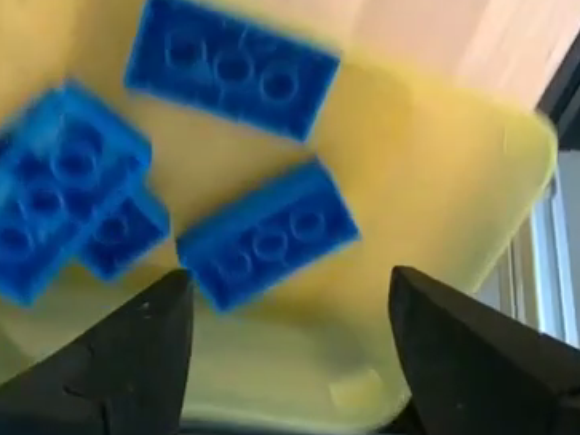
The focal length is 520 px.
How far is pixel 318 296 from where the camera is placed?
247 millimetres

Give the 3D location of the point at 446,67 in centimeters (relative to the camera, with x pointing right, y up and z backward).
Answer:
(6.3, 6.1, -21.4)

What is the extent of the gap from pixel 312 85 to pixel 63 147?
8.0 centimetres

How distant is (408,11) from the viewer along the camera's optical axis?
19.8 cm

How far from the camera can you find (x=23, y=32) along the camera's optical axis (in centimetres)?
16.3

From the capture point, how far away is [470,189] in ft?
0.762

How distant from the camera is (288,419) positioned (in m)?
0.201

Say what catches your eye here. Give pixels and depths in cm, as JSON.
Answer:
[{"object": "yellow bin", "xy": [430, 149], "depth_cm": 23.2}]

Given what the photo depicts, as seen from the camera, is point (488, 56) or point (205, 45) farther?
point (488, 56)

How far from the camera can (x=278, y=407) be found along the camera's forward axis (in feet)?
0.661

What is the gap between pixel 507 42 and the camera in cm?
21.5

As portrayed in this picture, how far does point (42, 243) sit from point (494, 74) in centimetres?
18.8

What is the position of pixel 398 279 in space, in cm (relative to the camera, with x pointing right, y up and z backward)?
(2.0, -1.2, -10.2)

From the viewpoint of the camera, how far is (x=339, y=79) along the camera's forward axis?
198mm

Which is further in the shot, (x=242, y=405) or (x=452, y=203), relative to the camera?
(x=452, y=203)

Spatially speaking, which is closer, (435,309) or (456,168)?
(435,309)

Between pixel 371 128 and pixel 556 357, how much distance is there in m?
0.157

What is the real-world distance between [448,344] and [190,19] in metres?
0.113
